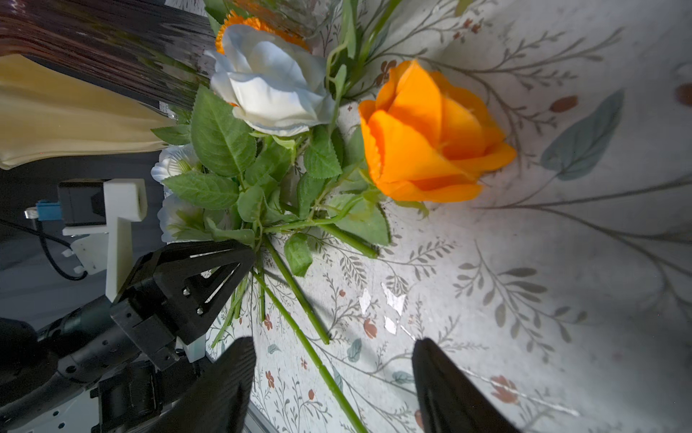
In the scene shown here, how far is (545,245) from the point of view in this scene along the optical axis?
0.107m

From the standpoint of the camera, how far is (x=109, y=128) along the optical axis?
1.121 ft

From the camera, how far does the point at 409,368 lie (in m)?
0.157

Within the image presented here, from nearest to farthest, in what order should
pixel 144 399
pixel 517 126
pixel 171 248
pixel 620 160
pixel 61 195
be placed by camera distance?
pixel 620 160 → pixel 517 126 → pixel 61 195 → pixel 171 248 → pixel 144 399

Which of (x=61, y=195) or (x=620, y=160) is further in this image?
(x=61, y=195)

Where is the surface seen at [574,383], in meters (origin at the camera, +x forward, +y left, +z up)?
(0.102, -0.101, -0.067)

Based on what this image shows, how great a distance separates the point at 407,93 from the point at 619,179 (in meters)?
0.085

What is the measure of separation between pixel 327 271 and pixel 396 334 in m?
0.072

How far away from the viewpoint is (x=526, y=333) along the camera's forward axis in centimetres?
11.3

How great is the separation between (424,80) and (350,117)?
0.090 metres

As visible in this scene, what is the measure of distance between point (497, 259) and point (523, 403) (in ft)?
0.209

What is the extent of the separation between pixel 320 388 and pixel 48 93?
0.446 meters

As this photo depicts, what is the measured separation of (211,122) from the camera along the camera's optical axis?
0.178m

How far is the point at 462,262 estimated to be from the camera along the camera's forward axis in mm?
132

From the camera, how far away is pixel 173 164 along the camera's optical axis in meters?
0.385

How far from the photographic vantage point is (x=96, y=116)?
33.0cm

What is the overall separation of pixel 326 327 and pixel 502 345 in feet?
0.436

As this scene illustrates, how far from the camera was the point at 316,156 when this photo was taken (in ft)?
0.605

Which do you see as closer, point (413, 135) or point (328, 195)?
point (413, 135)

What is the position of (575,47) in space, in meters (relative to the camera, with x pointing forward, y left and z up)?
(0.098, -0.097, 0.062)

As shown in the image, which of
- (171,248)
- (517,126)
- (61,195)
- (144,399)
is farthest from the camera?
(144,399)

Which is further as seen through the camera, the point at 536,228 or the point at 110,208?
the point at 110,208

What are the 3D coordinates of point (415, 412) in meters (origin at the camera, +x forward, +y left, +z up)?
(0.155, -0.051, -0.120)
